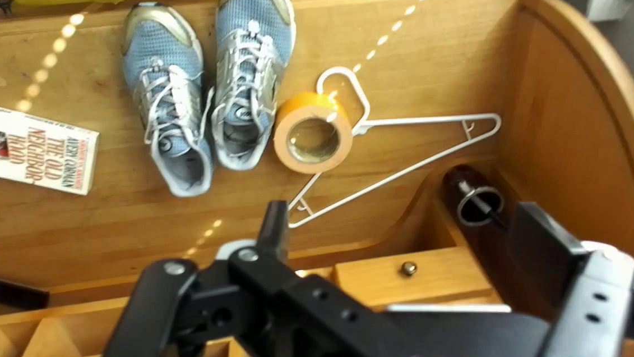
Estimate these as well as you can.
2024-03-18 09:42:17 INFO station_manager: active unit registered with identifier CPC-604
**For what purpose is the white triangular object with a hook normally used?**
Hanging clothes

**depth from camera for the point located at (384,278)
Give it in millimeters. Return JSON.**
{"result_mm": 589}

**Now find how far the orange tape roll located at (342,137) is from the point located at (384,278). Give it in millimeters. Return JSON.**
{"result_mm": 215}

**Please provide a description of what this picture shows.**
The picture shows a wooden surface holding a pair of athletic shoes, a roll of tape, a white hanger, a book and a dark cylindrical container, with a black gripper in the foreground.

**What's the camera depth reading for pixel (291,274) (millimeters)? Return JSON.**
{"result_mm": 102}

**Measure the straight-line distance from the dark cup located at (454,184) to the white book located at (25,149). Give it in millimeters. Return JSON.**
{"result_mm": 663}

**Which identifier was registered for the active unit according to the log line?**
The registered identifier is CPC-604.

